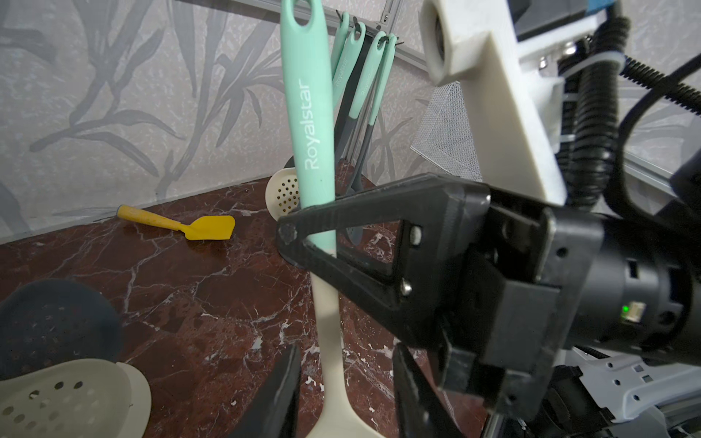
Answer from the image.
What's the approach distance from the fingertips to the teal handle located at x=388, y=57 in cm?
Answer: ~32.6 cm
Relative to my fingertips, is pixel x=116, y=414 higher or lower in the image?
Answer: lower
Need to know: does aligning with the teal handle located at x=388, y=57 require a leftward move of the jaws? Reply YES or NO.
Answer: NO
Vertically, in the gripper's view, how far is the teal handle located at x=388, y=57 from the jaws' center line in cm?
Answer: up: 11.9 cm
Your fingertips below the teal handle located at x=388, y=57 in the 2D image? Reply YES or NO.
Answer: YES
